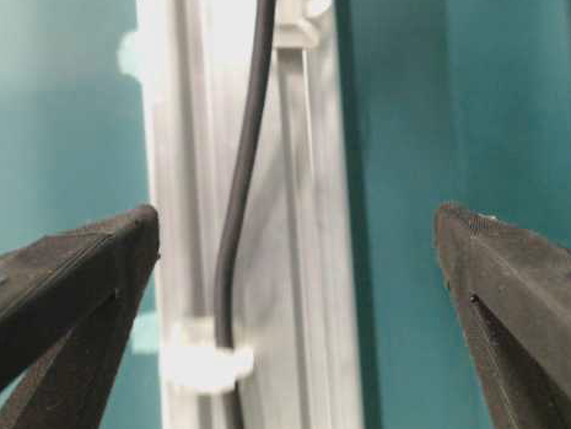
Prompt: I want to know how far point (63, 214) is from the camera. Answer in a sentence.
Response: Relative to the camera, point (63, 214) sits at a depth of 27.0 cm.

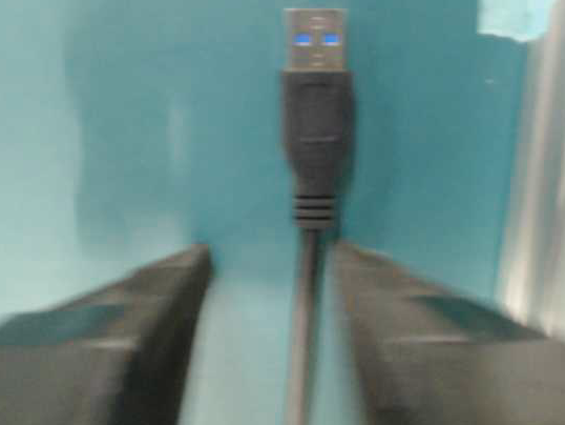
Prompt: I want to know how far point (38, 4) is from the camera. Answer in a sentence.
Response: Relative to the camera, point (38, 4) sits at a depth of 15.0 cm.

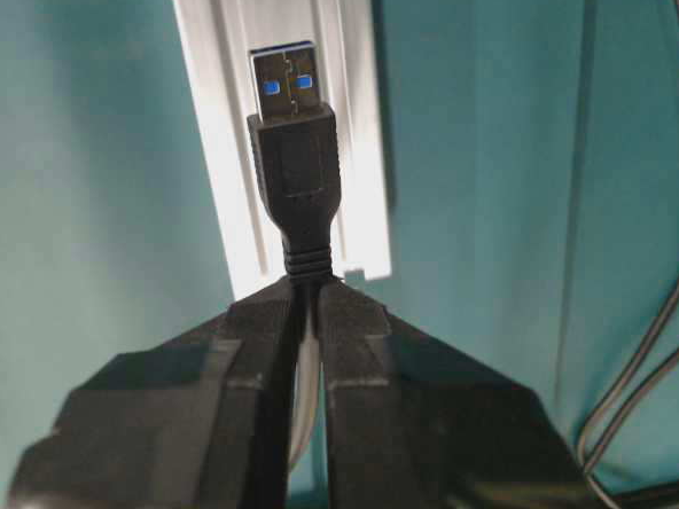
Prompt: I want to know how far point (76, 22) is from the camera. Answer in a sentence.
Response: Relative to the camera, point (76, 22) sits at a depth of 24.3 cm.

